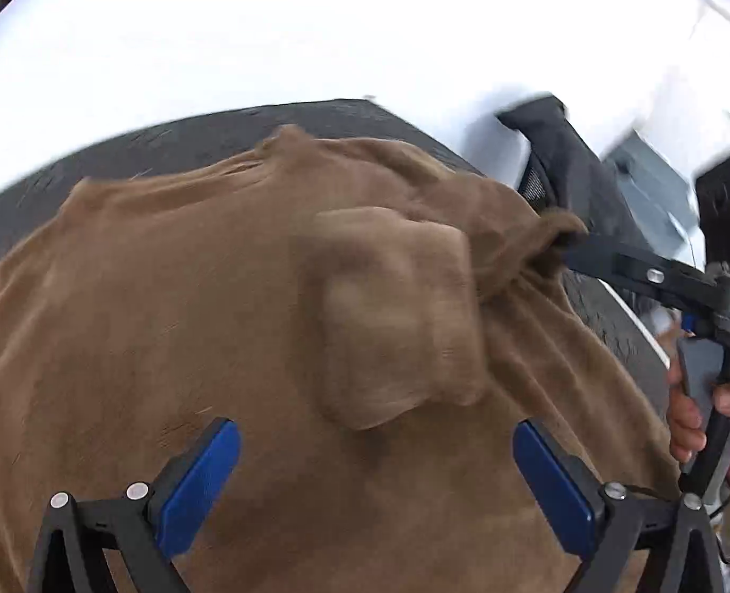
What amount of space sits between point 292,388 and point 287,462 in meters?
0.04

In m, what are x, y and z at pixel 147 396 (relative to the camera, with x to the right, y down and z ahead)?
(-0.135, 0.058, 0.163)

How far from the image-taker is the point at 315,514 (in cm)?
14.8

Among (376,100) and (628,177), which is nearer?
(376,100)

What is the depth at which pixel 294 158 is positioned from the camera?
32.1cm

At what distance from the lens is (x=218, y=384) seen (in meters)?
0.18

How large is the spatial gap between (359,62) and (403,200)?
375 millimetres

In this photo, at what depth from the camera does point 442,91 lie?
2.100 ft

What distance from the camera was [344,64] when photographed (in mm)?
470

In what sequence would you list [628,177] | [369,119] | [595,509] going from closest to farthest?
[595,509] < [369,119] < [628,177]

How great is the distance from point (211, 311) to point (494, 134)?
98.6cm

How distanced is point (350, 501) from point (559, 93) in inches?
51.01

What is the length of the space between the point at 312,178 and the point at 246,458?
256mm

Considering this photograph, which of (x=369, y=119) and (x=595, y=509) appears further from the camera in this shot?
(x=369, y=119)

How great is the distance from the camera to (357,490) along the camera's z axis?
16.1 cm

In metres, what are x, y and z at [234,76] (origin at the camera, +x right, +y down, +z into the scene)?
(-0.197, -0.334, 0.382)

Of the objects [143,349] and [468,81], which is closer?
[143,349]

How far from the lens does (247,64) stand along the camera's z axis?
1.242ft

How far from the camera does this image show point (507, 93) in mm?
743

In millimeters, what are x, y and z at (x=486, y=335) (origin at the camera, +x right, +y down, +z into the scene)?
(92, 28, 233)

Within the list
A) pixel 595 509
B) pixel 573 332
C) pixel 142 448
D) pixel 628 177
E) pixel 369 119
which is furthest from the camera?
pixel 628 177

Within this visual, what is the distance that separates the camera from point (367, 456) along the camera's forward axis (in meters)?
0.17

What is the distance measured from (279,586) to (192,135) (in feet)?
1.67
